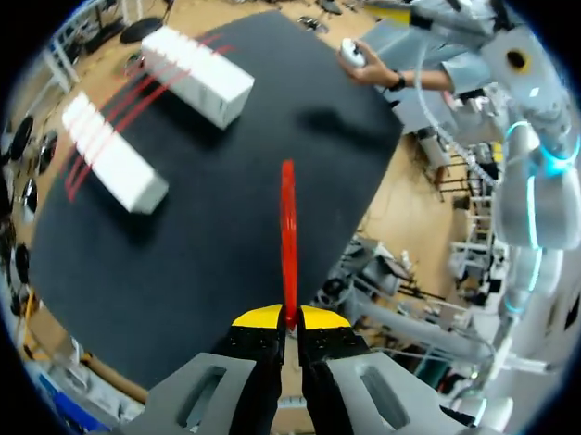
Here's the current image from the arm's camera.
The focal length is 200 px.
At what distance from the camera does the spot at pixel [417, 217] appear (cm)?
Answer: 189.3 centimetres.
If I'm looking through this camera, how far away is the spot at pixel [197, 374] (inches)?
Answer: 1.8 inches.
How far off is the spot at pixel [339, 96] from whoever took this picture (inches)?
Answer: 18.9 inches.
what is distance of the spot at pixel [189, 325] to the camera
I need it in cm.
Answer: 31.6 centimetres.
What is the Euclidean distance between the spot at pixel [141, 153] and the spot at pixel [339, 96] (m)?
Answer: 0.523 metres.
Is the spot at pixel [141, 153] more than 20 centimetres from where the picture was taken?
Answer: Yes.
